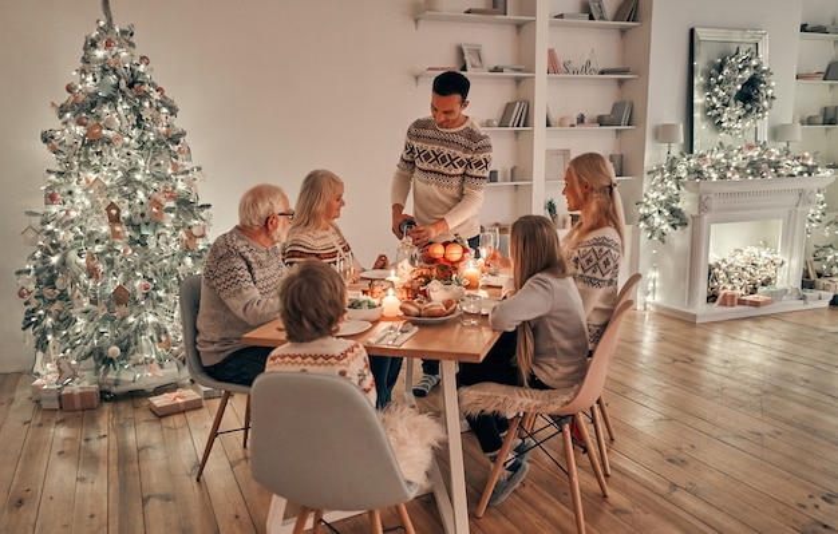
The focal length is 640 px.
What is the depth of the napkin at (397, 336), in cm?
205.3
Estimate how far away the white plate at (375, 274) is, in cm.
291.6
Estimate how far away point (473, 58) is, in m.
4.855
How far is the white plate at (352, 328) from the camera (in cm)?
218.9
